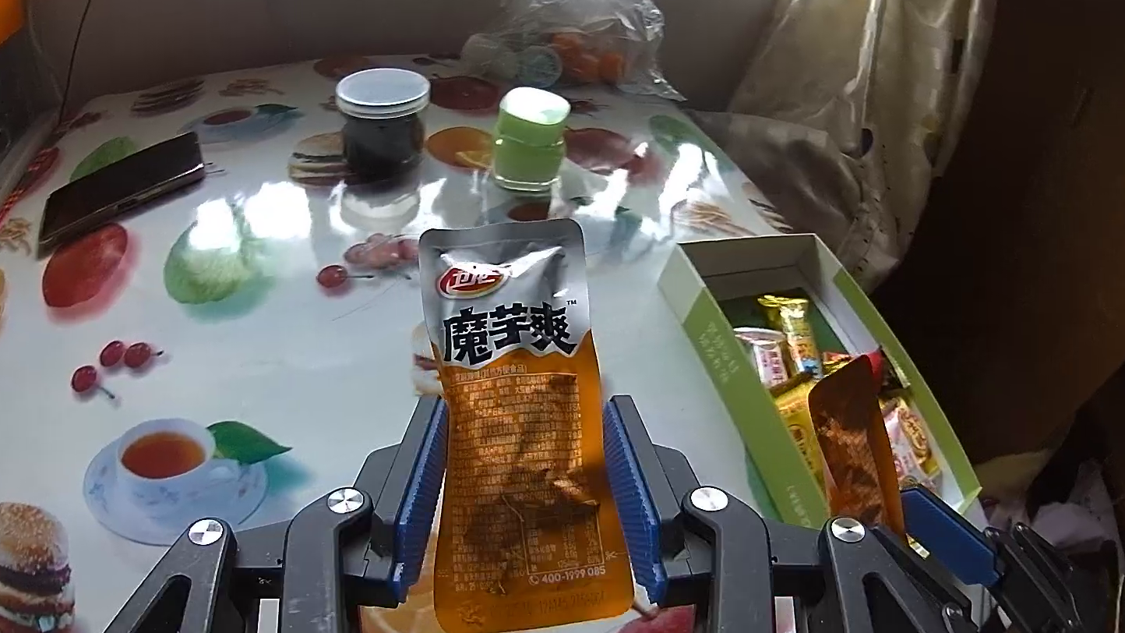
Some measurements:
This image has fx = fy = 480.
how wide would u say the green-lidded jar seen at (530, 117) is
Answer in a sentence.
=> It measures about 0.051 m.
What's the camera depth reading for the phone seen at (167, 166)? Answer in a sentence.
=> It's about 0.298 m away.
If I'm looking through this camera, how far away is the orange-and-white packet seen at (530, 539)? Tell me briefly.
=> Close to 0.111 m.
Give the depth of the dark jar seen at (379, 103) relative to the camera. Answer in a sentence.
=> It's about 0.304 m away.
How far does the green-lidded jar seen at (530, 117) lie from the point of view of this shot? Answer in a sentence.
=> That's 0.314 m.
